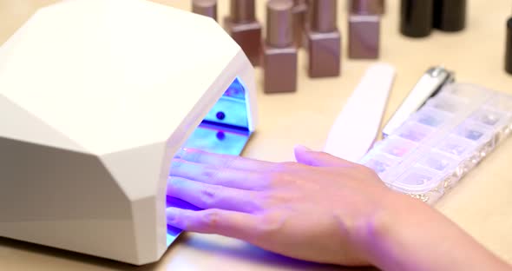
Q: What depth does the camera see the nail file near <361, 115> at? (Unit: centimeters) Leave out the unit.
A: 98
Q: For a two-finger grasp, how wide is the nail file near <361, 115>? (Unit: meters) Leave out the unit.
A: 0.03
